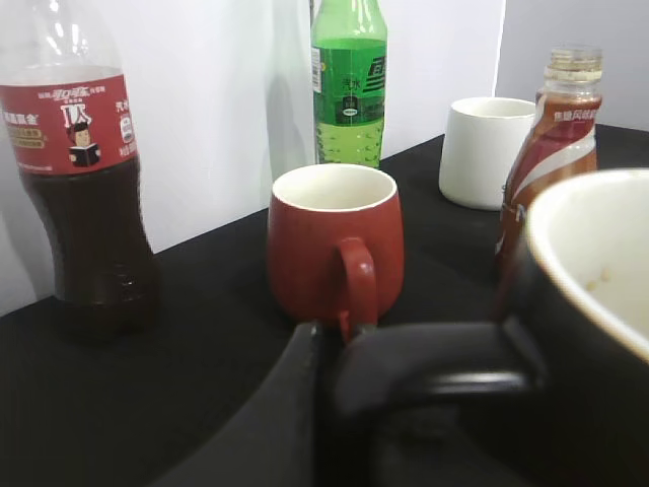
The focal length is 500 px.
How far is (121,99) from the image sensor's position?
0.265 meters

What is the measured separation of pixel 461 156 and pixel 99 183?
322 mm

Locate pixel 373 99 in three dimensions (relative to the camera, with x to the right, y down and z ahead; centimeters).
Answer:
(3.9, -10.2, 40.1)

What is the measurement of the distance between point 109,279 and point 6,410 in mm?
80

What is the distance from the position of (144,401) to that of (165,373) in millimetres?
20

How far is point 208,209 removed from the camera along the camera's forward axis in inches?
17.13

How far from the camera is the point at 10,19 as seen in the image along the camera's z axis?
24.3 cm

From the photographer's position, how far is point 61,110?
0.243 m

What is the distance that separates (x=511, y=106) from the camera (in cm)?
49.3

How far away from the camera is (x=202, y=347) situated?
0.296 metres

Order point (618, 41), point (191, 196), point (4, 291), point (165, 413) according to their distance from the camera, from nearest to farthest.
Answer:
1. point (165, 413)
2. point (4, 291)
3. point (191, 196)
4. point (618, 41)

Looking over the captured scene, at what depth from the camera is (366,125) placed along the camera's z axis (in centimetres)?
40.6

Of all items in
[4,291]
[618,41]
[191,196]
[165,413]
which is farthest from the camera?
[618,41]

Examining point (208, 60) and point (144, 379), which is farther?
point (208, 60)

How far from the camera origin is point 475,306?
0.330m

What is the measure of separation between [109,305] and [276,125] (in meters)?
0.242

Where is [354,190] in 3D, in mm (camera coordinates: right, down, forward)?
(21, -25, 342)

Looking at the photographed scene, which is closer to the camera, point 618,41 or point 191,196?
point 191,196

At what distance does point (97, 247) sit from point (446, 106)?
540 mm

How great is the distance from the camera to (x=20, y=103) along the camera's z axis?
23.9 cm

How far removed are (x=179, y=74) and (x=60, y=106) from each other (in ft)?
0.500

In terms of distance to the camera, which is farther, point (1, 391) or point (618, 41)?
point (618, 41)

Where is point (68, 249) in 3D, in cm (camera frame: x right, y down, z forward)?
(-14.1, 1.2, 27.8)
